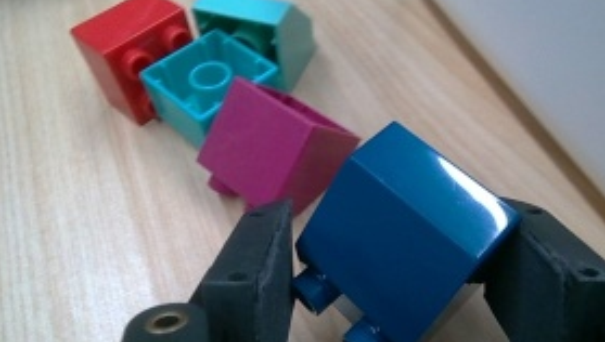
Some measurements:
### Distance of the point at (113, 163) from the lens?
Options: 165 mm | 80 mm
165 mm

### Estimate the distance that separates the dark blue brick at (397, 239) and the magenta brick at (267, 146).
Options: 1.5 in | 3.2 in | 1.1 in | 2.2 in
2.2 in

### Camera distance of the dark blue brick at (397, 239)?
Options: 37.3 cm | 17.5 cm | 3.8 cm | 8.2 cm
8.2 cm

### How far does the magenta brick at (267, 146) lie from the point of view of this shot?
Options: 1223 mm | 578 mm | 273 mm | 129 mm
129 mm

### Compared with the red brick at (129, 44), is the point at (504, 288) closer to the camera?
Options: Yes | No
Yes

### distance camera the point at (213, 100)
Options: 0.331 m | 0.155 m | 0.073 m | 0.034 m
0.155 m

